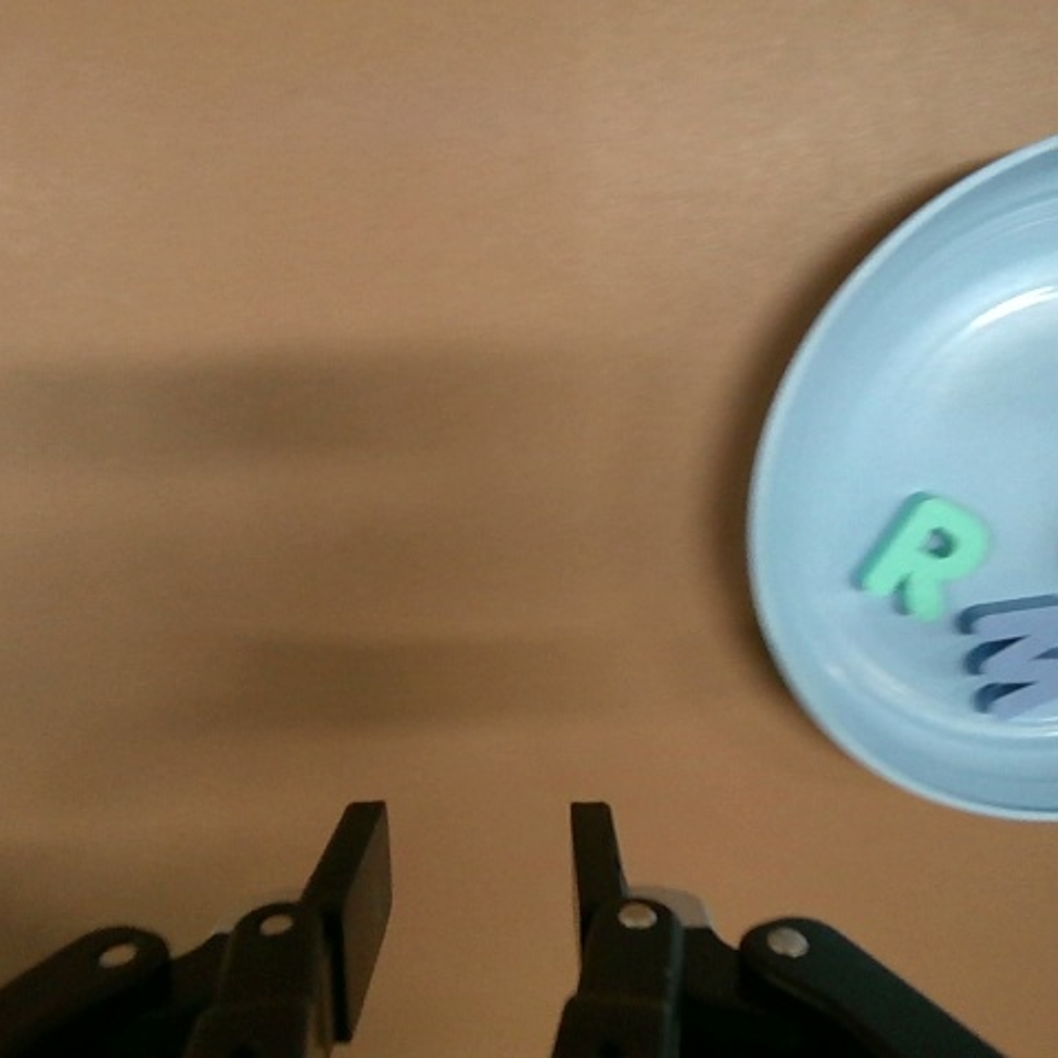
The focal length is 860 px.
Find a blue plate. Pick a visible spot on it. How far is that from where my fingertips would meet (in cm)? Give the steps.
Where the fingertips would meet: pixel (477, 843), depth ≈ 16.4 cm
Blue plate: pixel (1021, 362), depth ≈ 23.9 cm
Forward = object depth - fingertip depth = 23.9 - 16.4 = 7.5 cm
Right of the fingertips ≈ 14.8 cm
Down from the fingertips ≈ -10.8 cm
Straight-line distance = sqrt(forward^2 + right^2 + down^2) = sqrt(7.5^2 + 14.8^2 + (-10.8)^2) = 19.8 cm
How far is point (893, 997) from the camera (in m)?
0.097
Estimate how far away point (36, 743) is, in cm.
28.6
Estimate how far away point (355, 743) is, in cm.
28.3
